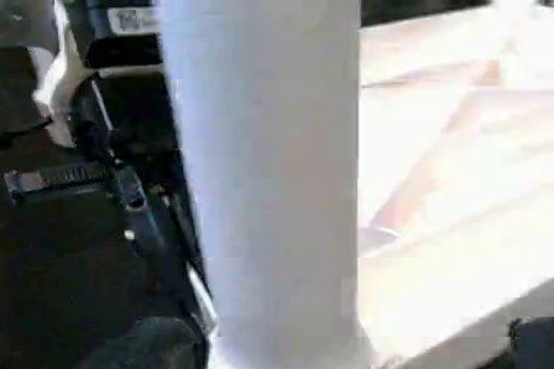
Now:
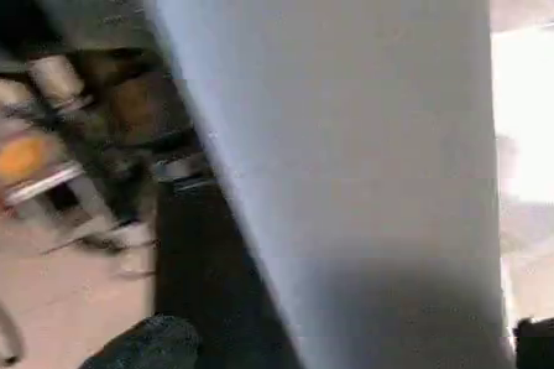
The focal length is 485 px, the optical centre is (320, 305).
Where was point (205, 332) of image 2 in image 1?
[69, 334]
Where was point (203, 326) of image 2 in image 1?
[65, 328]
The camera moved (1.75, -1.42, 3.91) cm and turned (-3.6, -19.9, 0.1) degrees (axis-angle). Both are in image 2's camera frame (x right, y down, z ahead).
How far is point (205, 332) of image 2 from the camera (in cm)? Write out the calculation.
Match in image 1: (69, 334)
Lens distortion: small
With the camera's turn undone = (69, 334) rotated by (3.6, 19.9, -0.1) degrees = (257, 302)
Shift in x = 257 − 205 = 52 px
Pixels from centre = 257 − 320 = -63 px
Depth = (focal length × move right − pixels from centre × move ahead) / shift = (485 × 1.75 − (-63) × 3.91) / 52 = (848.75 − (-246.33)) / 52 = 1095.08 / 52 = 21.1 cm
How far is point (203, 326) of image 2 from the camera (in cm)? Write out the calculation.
Match in image 1: (65, 328)
Lens distortion: small
With the camera's turn undone = (65, 328) rotated by (3.6, 19.9, -0.1) degrees = (253, 297)
Shift in x = 253 − 203 = 50 px
Pixels from centre = 253 − 320 = -67 px
Depth = (focal length × move right − pixels from centre × move ahead) / shift = (485 × 1.75 − (-67) × 3.91) / 50 = (848.75 − (-261.97)) / 50 = 1110.72 / 50 = 22.2 cm
